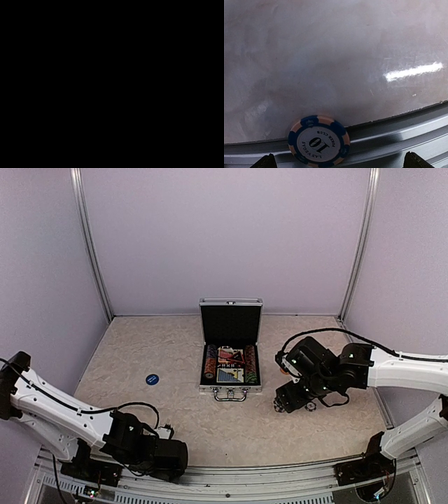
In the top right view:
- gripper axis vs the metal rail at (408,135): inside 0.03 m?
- nope
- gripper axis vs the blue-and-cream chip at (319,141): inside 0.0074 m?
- nope
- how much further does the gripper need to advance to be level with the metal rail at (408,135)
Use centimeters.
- 1 cm
